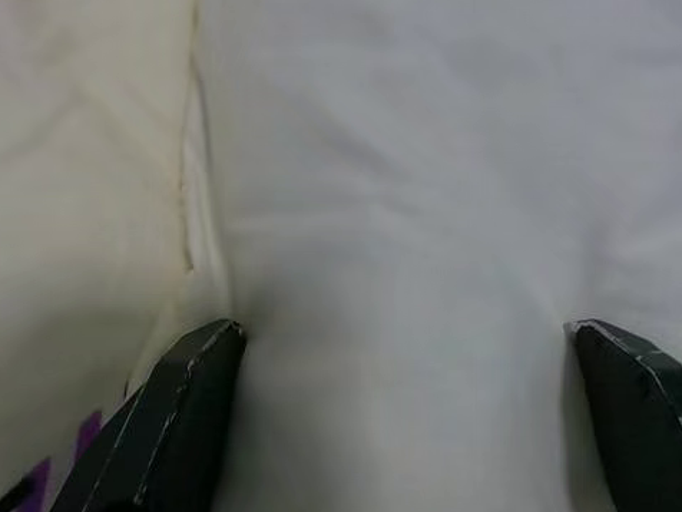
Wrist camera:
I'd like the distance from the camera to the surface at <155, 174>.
around 12.4 centimeters

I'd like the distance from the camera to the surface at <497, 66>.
around 13.3 centimeters

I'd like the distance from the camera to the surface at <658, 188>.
around 13.0 centimeters

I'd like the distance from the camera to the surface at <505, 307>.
around 11.0 centimeters

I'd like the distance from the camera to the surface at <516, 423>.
around 9.9 centimeters

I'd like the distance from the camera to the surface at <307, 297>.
around 10.0 centimeters

